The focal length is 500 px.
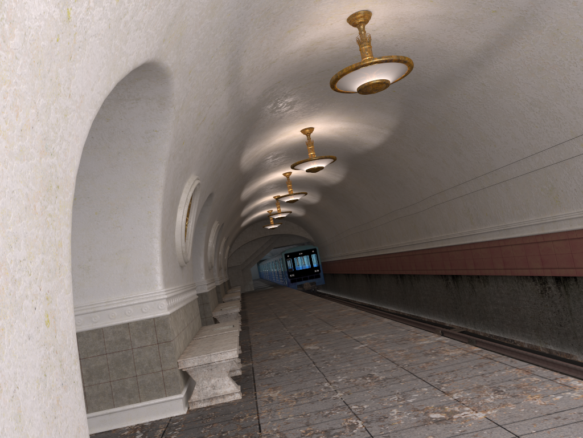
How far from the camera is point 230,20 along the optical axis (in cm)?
443

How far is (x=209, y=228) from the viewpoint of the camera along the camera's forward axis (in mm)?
11502

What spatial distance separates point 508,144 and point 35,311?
7664 millimetres

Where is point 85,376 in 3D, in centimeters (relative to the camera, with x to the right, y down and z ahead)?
(-200, 153, 490)

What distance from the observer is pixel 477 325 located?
11128 millimetres

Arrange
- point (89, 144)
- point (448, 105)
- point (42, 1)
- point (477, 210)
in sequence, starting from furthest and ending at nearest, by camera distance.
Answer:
point (477, 210)
point (448, 105)
point (89, 144)
point (42, 1)

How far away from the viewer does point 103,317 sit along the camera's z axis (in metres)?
4.97

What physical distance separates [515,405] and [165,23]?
3.51 m

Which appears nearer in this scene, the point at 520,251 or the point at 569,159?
the point at 569,159

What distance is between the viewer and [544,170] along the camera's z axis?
755 cm

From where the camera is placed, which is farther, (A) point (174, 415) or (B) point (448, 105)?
(B) point (448, 105)

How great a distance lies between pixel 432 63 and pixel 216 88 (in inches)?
140

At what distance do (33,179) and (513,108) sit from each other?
695 cm

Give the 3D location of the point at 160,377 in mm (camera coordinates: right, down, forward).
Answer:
(-1286, 1555, 4969)

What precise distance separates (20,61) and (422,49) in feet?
20.3

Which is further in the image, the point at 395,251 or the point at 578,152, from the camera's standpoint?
the point at 395,251

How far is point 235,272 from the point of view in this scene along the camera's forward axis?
3104 cm

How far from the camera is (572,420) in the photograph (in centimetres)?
308

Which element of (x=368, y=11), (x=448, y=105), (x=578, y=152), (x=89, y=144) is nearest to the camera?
(x=89, y=144)

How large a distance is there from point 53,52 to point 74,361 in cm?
133

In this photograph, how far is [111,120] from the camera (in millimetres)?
4372

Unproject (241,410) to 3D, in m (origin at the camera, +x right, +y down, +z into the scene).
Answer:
(-0.46, 1.77, 4.66)

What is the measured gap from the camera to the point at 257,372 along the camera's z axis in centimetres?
626
